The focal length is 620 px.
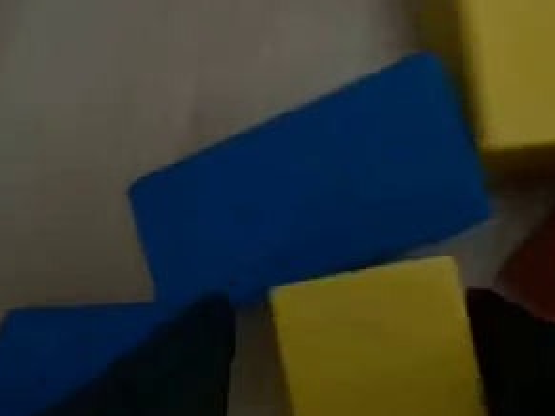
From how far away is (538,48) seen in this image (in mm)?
102

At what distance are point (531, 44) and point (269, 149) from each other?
4.9 cm

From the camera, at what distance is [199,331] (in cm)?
8.6

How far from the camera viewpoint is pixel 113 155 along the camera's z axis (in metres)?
0.132

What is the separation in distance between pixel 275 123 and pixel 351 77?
2.8 cm

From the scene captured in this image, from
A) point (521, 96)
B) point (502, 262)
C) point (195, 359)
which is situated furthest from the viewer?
point (502, 262)

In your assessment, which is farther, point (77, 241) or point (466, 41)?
point (77, 241)

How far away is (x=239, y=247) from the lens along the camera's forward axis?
114mm

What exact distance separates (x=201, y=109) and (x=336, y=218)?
0.143 ft

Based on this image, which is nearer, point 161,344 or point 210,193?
point 161,344

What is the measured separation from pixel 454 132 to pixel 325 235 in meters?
0.028

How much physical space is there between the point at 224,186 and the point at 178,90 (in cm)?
2.9

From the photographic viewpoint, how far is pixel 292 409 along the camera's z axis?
9.4 centimetres

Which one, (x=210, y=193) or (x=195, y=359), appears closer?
(x=195, y=359)

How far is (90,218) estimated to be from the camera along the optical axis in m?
0.130

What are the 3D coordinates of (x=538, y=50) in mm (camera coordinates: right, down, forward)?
(44, -26, 102)

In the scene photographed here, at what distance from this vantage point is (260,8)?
0.137 m

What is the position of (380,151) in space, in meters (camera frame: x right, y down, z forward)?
(0.018, -0.010, 0.107)

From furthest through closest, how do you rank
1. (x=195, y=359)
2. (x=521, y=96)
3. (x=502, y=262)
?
(x=502, y=262)
(x=521, y=96)
(x=195, y=359)

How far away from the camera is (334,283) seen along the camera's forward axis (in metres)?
0.095

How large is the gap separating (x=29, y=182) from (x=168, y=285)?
3.9cm

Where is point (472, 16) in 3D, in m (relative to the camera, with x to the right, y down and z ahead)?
(0.033, -0.033, 0.104)

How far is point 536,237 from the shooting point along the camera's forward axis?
4.66 inches
